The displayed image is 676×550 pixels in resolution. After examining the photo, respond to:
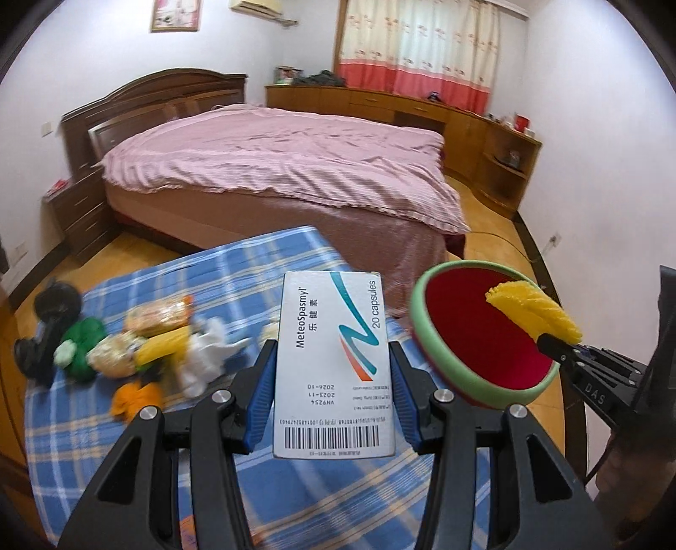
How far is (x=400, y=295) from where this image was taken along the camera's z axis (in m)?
0.802

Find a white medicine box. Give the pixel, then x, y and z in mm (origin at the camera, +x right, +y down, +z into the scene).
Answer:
(330, 313), at (-2, 15, 118)

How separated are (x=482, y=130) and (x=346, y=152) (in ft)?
6.566

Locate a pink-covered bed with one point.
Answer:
(287, 157)

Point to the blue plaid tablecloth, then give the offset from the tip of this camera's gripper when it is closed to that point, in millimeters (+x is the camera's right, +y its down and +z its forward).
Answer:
(178, 288), offset (-224, -23, 193)

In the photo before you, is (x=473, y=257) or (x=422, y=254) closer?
(x=422, y=254)

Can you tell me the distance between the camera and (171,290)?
1.043 ft

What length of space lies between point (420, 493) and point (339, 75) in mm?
3623

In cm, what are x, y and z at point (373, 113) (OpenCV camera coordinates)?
(44.5, -190.4, 251.6)

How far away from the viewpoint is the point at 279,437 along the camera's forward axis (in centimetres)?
8.5

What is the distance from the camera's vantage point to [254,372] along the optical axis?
8.8 centimetres

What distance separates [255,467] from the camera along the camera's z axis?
176mm

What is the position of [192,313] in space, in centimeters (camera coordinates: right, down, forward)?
(-18.2, 4.2, 29.5)

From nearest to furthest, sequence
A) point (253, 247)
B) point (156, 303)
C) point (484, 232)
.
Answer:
point (156, 303) < point (253, 247) < point (484, 232)

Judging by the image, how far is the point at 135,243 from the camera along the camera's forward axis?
1.269m

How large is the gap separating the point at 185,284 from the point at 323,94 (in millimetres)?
3145

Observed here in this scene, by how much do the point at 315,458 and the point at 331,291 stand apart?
0.248 feet

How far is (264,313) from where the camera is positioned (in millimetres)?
309

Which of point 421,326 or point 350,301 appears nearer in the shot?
point 350,301

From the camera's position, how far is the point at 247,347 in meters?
0.269
